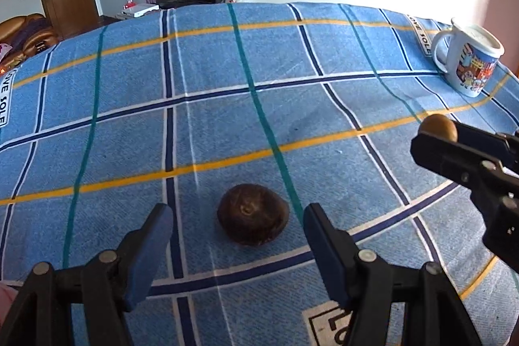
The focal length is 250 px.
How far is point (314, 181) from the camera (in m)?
0.158
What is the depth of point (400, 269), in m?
0.066
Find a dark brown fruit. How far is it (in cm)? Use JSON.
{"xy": [253, 219], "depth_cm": 11.9}
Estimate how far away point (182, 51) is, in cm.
23.4
